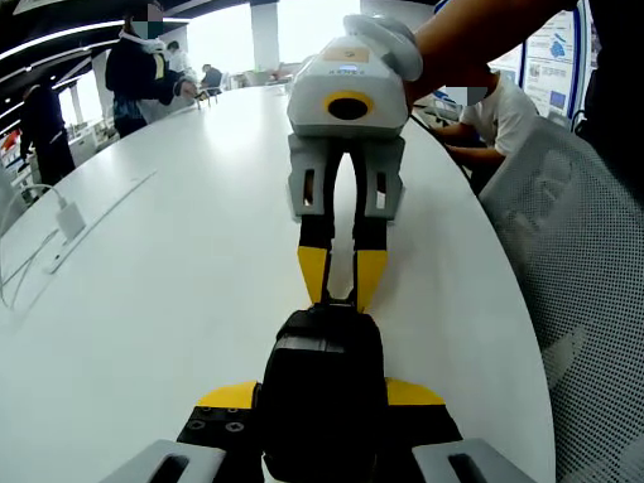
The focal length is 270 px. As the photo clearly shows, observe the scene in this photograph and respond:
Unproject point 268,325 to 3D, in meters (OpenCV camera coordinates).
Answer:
(-0.040, 0.062, 0.189)

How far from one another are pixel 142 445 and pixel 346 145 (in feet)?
0.875

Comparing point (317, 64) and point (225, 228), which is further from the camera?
point (225, 228)

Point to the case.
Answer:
(321, 395)

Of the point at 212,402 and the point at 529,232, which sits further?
the point at 529,232

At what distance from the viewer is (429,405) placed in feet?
0.259

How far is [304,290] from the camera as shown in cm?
21.5

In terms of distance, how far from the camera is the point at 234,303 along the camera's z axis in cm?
20.6

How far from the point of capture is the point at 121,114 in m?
0.999

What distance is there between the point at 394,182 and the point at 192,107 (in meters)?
1.448

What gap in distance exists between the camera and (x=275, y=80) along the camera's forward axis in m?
3.634

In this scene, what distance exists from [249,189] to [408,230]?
0.218 metres

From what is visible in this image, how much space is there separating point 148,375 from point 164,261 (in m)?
0.130

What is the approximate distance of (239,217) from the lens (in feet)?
0.999

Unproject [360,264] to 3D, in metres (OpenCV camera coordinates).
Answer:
(0.027, 0.016, 0.185)

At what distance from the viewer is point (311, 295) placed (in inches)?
7.37

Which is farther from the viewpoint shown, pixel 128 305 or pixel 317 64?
pixel 128 305

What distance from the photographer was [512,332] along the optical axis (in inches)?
6.72
